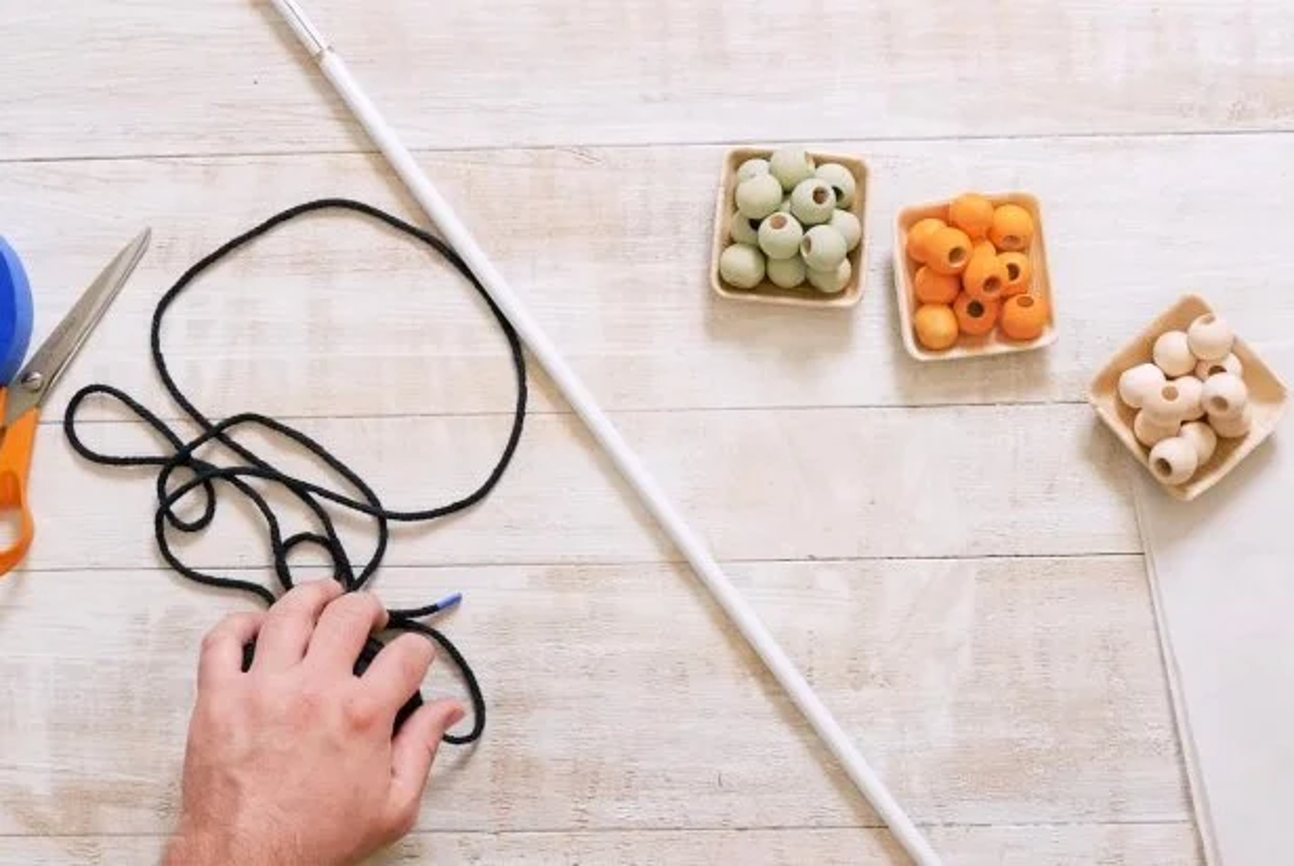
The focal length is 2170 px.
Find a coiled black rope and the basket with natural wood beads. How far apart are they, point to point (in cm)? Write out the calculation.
Coiled black rope: pixel (295, 484), depth ≈ 115.9 cm
Basket with natural wood beads: pixel (1190, 398), depth ≈ 112.5 cm
Offset across the image ≈ 47.2 cm
Depth offset = 115.9 − 112.5 = 3.4 cm
Total distance = √(offset across the image² + depth offset²) = √(47.2² + 3.4²) = 47.3 cm
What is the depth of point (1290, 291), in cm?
117.9
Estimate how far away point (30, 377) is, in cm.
117.2
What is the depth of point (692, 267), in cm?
118.9
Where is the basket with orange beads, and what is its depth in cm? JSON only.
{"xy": [973, 278], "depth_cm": 113.8}
